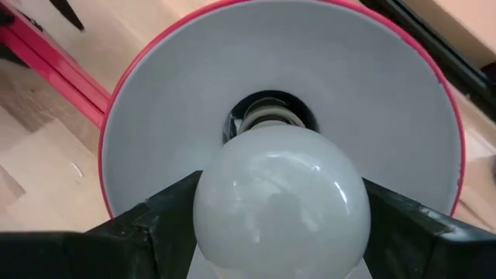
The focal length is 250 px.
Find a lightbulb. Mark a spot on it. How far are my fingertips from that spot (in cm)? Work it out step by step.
Where the fingertips would meet: at (277, 185), depth ≈ 10.9 cm
Lightbulb: at (280, 203), depth ≈ 7.4 cm
Forward = object depth − fingertip depth = 7.4 − 10.9 = -3.5 cm
Right of the fingertips ≈ -0.2 cm
Down from the fingertips ≈ -0.1 cm
Straight-line distance = √(forward² + right² + down²) = √((-3.5)² + (-0.2)² + (-0.1)²) = 3.5 cm
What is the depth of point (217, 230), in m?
0.076
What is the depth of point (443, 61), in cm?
28.2
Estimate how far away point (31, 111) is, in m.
0.179
